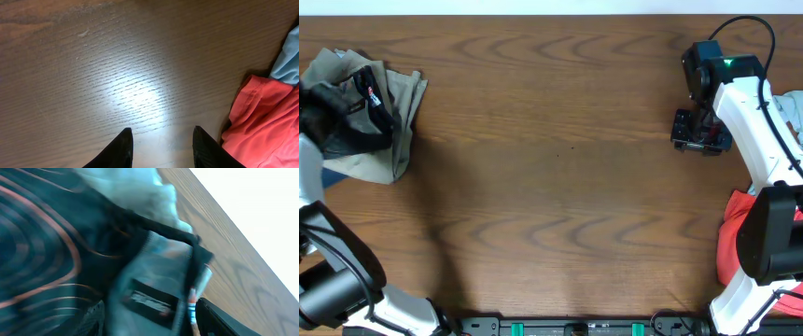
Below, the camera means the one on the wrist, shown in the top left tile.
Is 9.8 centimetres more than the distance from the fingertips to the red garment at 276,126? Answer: no
